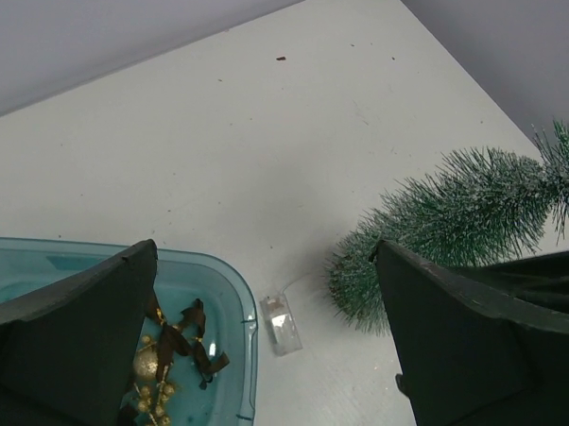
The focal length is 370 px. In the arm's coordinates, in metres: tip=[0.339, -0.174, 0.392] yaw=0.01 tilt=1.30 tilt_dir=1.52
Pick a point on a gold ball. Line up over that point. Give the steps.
Gold ball: pixel (146, 359)
Spot straight below the gripper: (207, 327)
Offset right in the picture ~ -0.070 m
Offset up in the picture ~ -0.039 m
Picture right, in the arm's axes = (cos(yaw), sin(yaw)) = (cos(0.01), sin(0.01)) = (1.000, 0.010)
Picture up, in the arm's axes = (-sin(yaw), cos(yaw)) = (-0.010, 1.000)
Move = offset right * picture right + offset up * picture up = -0.070 * (1.000, 0.010) + (-0.039) * (-0.010, 1.000) = (-0.070, -0.040) m
Target = tip + move = (0.339, -0.174) + (-0.070, -0.040) = (0.269, -0.214) m
Length of the move = sqrt((-0.070)**2 + (-0.040)**2) = 0.081 m
Lined up before moving (within 0.02 m)? 0.081 >= 0.02, so no
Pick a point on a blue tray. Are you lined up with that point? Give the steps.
Blue tray: pixel (5, 269)
Spot straight below the gripper: (207, 327)
Offset right in the picture ~ -0.248 m
Offset up in the picture ~ 0.059 m
Picture right, in the arm's axes = (cos(yaw), sin(yaw)) = (cos(0.01), sin(0.01)) = (1.000, 0.010)
Picture up, in the arm's axes = (-sin(yaw), cos(yaw)) = (-0.010, 1.000)
Move = offset right * picture right + offset up * picture up = -0.248 * (1.000, 0.010) + 0.059 * (-0.010, 1.000) = (-0.249, 0.057) m
Target = tip + move = (0.339, -0.174) + (-0.249, 0.057) = (0.090, -0.117) m
Length of the move = sqrt((-0.249)**2 + 0.057**2) = 0.255 m
Lined up (within 0.02 m)? 0.255 >= 0.02, so no
